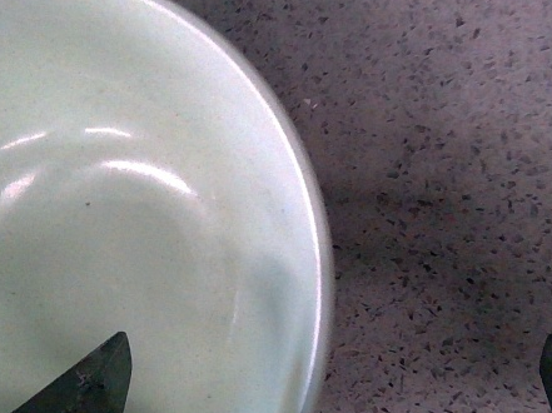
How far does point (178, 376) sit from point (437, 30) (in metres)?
0.129

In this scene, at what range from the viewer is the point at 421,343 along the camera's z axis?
0.139m

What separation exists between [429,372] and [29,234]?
126 millimetres

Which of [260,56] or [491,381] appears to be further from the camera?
[260,56]

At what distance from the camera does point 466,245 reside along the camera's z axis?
0.141 meters

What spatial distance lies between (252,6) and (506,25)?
0.078 meters

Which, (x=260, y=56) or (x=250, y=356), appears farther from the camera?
(x=260, y=56)

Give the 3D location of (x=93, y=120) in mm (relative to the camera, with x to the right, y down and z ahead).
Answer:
(-52, -24, 143)

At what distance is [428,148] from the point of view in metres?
0.148

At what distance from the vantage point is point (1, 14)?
0.110 metres

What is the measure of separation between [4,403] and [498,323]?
14.3 cm

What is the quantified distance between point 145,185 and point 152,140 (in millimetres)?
14

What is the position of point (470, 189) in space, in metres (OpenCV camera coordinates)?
(0.056, -0.005, 0.144)

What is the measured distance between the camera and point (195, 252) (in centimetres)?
14.7

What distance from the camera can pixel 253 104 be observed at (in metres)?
0.095

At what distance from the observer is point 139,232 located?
0.497ft

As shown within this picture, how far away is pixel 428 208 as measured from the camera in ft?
0.474

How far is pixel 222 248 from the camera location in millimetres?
145

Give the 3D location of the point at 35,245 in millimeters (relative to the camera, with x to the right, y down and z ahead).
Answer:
(-74, 12, 153)

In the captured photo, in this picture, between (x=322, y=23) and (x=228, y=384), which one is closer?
(x=228, y=384)

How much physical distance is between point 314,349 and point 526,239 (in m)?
0.086
